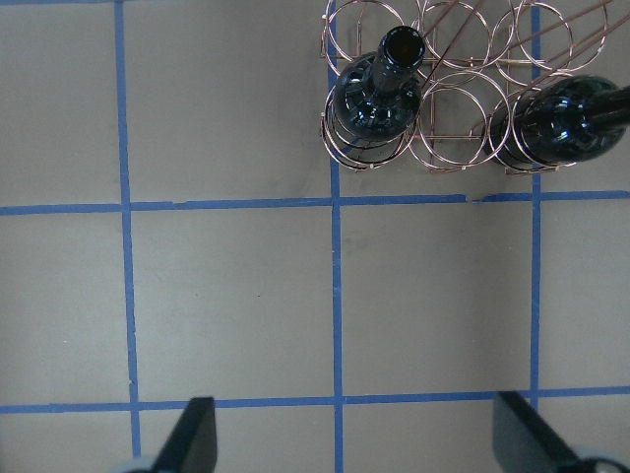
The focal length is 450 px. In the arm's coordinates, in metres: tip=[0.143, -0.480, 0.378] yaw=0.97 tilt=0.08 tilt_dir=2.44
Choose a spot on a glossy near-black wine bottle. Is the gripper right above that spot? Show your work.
Glossy near-black wine bottle: at (377, 89)
Going straight down, the gripper lands at: (326, 282)
Error right in the image ~ 0.034 m
Error up in the image ~ 0.163 m
Image right, in the arm's axes = (cos(yaw), sin(yaw)) = (cos(0.97), sin(0.97)) = (0.565, 0.825)
Image up, in the arm's axes = (-sin(yaw), cos(yaw)) = (-0.825, 0.565)
Move = error right * image right + error up * image up = 0.034 * (0.565, 0.825) + 0.163 * (-0.825, 0.565) = (-0.115, 0.120) m
New position = tip + move = (0.143, -0.480) + (-0.115, 0.120) = (0.028, -0.360) m
Distance to move = sqrt((-0.115)**2 + 0.120**2) = 0.166 m
Lined up (within 0.02 m)? 0.166 >= 0.02, so no
